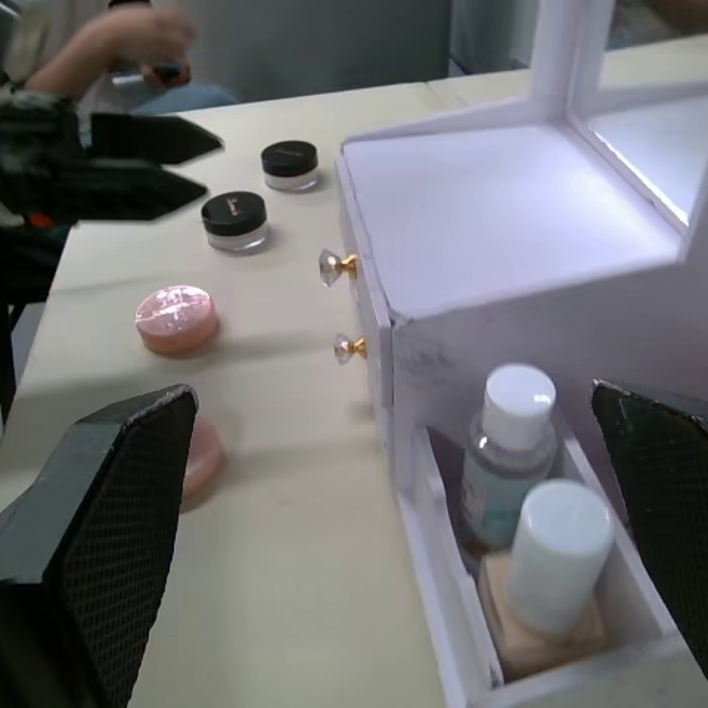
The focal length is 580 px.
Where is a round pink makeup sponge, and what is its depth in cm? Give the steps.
Pixel: (174, 320)
Edges: (139, 332), (213, 307)
Size in the image = √((213 - 139)² + (332 - 307)²) = 78 px
Actual size ≈ 5.2 cm
Distance from the camera = focal length · actual size / size in the image = 580 · 5.2 / 78 = 38.7 cm
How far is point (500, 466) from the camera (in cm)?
20.5
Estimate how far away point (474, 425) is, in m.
0.215
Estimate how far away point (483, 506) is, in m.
0.223
